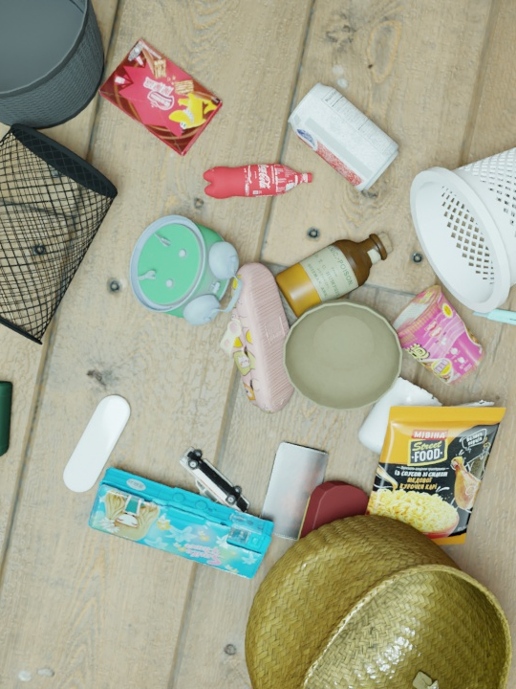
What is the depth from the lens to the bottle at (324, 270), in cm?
115.3
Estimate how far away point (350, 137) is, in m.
1.11
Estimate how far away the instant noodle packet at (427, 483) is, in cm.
114.0
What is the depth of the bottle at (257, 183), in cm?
115.0
